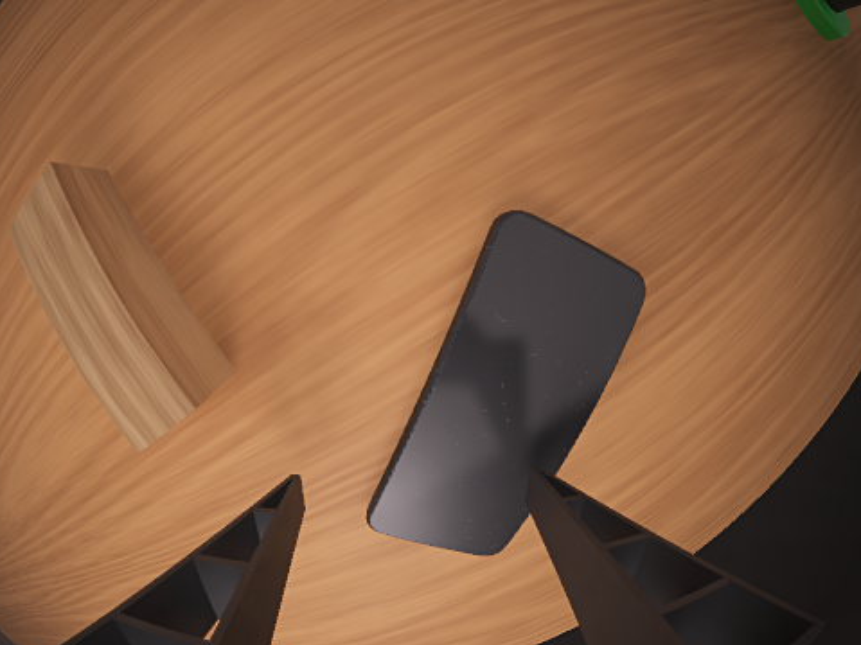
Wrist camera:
Q1. How much must you move, and which ways, to put your fingers on the phone?
A1. Right: 33 mm, up: 40 mm, forward: 6 mm.

Q2. would 30 mm of forward travel leave the gripper short of the point at (337, 358)
Write 1 for yes and 0 for no.
A2. 0

Q3. How far in the gripper's pointing direction does the point at (191, 42) lie beyond the fingertips?
A3. 8 mm.

Q4. What lateral offset do the fingertips have to make up to be aligned with the block?
A4. Left: 100 mm.

Q5. The point at (511, 160) - right of the hand or not? Write 1 for yes and 0 for no.
A5. 1

Q6. Determine, in the wrist camera frame, whether the TCP must shift up or down to point straight at the block.
A6. Up.

Q7. How far must I translate sideways so my jaws align with the point at (337, 358)?
A7. Left: 30 mm.

